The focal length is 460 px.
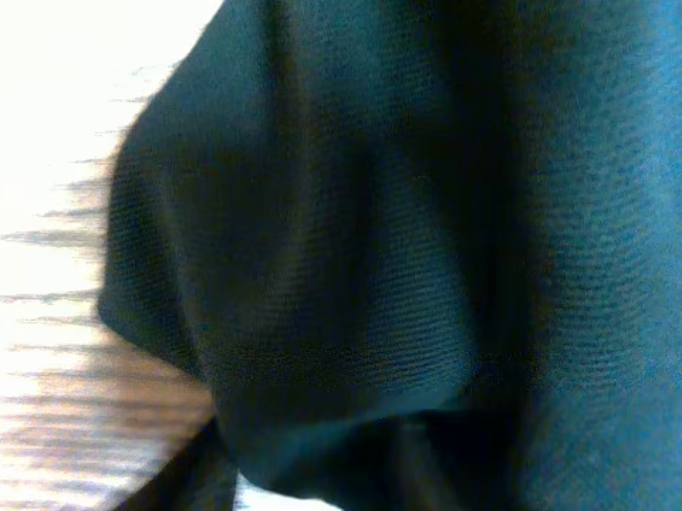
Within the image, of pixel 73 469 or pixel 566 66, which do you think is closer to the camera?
pixel 566 66

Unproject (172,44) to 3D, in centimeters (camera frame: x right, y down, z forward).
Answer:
(-3.3, -4.1, 8.8)

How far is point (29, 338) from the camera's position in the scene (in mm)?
92

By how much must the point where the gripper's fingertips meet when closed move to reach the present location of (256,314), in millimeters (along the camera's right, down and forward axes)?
(-10, -24, -14)

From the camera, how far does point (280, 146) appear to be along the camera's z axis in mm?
83

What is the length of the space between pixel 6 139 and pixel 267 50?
0.178ft

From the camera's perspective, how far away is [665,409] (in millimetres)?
82

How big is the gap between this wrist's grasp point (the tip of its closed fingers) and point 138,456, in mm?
40

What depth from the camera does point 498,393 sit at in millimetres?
81

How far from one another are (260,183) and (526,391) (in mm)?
58

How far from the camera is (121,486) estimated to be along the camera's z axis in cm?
9.7

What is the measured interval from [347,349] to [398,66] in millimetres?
50

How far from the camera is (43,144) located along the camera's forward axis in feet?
0.288

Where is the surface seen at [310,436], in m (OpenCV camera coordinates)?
(-0.006, 0.032, 0.082)

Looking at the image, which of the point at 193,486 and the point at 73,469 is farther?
the point at 73,469

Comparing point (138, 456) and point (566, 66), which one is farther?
point (138, 456)

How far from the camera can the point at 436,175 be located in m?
0.080

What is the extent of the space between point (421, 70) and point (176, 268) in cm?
5.7

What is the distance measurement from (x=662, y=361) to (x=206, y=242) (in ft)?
0.267

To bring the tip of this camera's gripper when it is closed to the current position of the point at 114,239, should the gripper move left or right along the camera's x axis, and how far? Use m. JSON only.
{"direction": "left", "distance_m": 0.040}

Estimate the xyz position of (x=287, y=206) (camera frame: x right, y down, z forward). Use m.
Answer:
(-0.010, -0.009, 0.082)

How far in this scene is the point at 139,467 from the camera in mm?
97

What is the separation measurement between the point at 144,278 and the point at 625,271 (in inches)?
3.26

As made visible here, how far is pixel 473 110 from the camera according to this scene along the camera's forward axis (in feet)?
0.254
